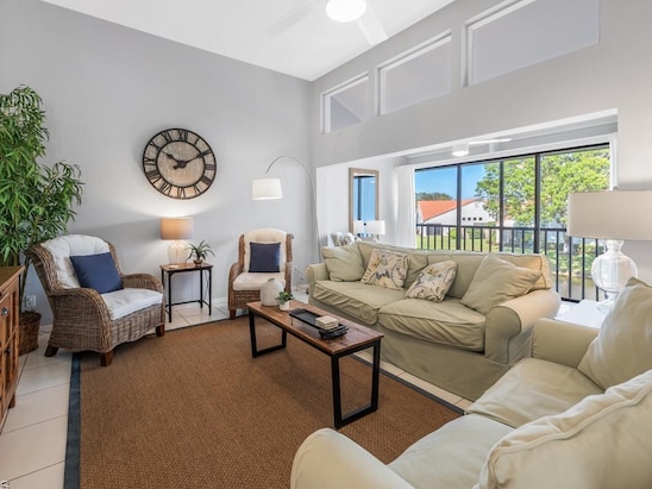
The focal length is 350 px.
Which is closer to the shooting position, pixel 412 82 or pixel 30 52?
pixel 30 52

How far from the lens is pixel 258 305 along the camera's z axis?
285 cm

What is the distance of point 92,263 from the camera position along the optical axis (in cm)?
299

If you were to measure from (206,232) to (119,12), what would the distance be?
99.7 inches

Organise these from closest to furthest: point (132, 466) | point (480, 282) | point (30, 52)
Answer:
point (132, 466), point (480, 282), point (30, 52)

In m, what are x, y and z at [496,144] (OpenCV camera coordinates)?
(2.77, -1.62, 5.82)

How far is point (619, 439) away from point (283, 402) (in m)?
1.90

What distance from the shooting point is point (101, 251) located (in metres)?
3.28

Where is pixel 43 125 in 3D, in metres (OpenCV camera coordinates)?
(-2.84, -1.20, 3.35)

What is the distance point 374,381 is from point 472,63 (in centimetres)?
320

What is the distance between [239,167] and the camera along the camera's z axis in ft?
15.5

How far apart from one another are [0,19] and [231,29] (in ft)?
7.07

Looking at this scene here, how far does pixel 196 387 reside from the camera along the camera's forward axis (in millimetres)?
2360

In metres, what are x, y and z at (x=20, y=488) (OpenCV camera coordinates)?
(-1.35, 1.08, 1.46)

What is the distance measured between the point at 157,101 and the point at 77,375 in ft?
10.2

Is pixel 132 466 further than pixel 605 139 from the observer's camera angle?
No

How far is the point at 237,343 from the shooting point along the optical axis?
10.4ft

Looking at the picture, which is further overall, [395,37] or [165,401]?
[395,37]

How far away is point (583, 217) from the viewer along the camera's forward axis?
2238 mm

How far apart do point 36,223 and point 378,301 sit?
306cm

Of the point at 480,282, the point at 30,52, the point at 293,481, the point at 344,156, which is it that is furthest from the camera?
the point at 344,156

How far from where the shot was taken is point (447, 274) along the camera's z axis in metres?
2.93

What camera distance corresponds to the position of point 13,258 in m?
2.79
